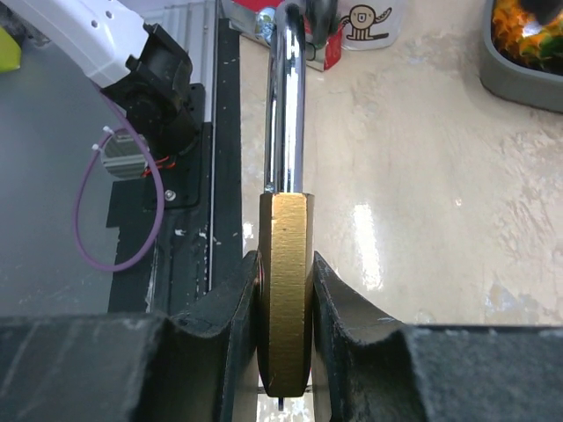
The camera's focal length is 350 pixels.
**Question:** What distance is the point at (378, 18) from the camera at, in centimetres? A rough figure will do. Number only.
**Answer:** 46

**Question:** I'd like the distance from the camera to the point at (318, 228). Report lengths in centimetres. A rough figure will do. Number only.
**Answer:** 40

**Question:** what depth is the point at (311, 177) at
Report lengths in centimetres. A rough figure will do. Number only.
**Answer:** 43

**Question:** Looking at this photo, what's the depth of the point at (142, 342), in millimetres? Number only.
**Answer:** 33

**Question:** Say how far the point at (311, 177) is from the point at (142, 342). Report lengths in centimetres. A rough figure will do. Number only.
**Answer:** 40

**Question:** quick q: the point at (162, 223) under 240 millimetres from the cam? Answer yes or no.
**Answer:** No

